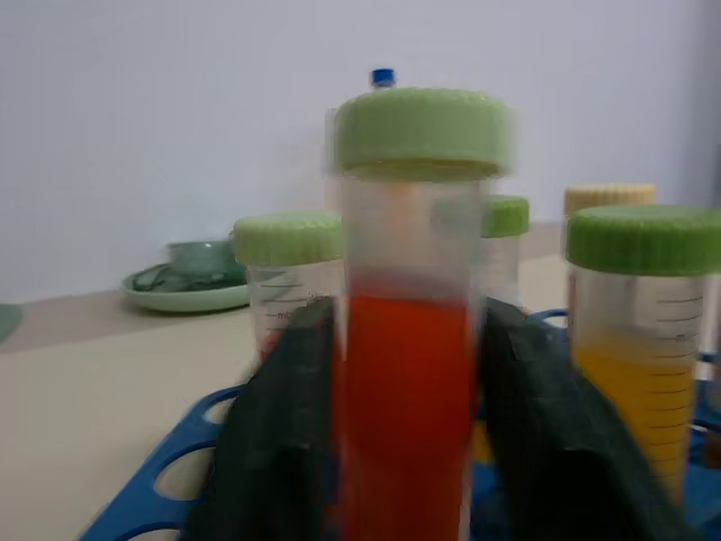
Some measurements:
How far into the scene is the surface at 300,379, counting from the camera?
A. 6.9in
B. 2.8in
C. 4.4in
D. 1.7in
Answer: B
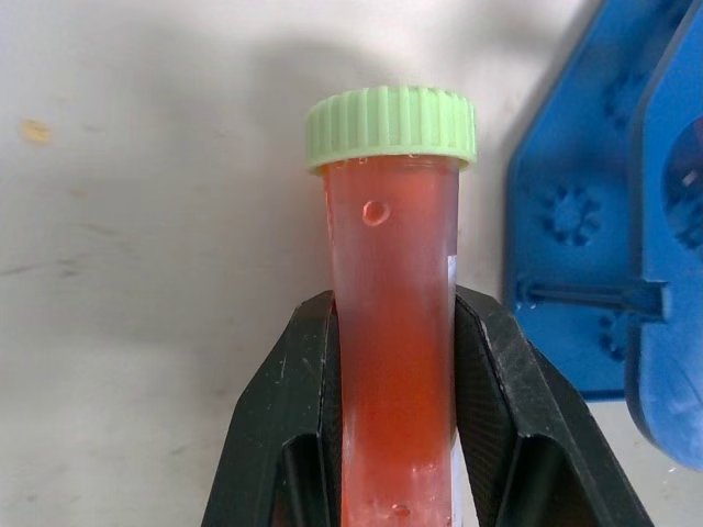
How far into the scene is the red test tube seen at 393,276, counting from the camera?
A. 12.7in
B. 25.7in
C. 3.1in
D. 6.3in
Answer: C
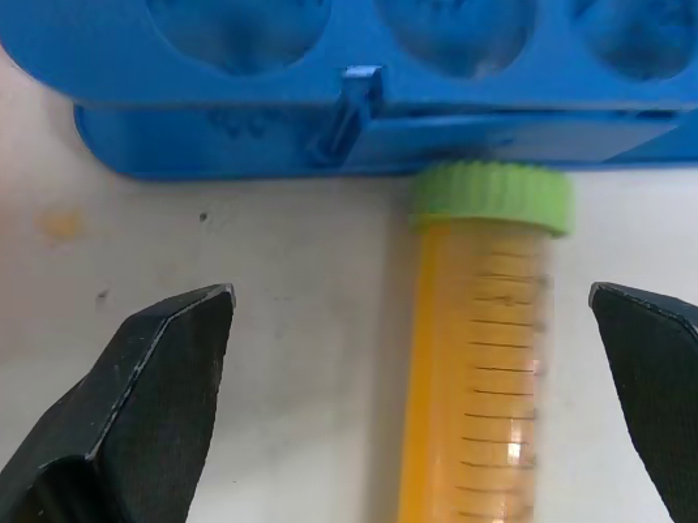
How far into the scene is the orange-yellow tube seen at 471,388, counting from the camera?
A. 4.6in
B. 2.5in
Answer: A
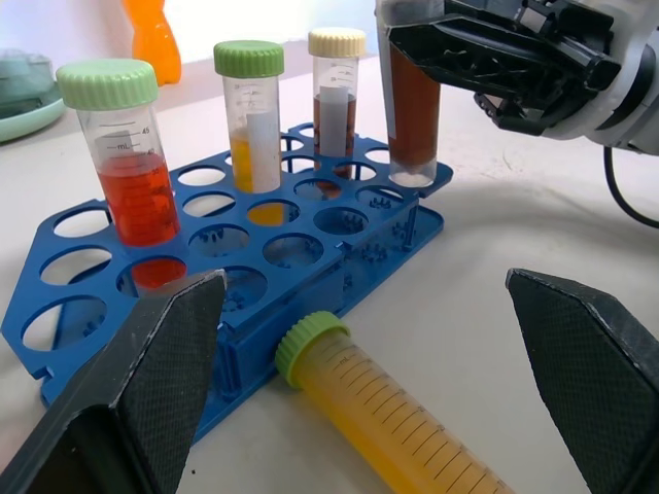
How far into the scene is the green cap seen at 249,61, counting from the camera?
A. 7.6in
B. 13.0in
Answer: A
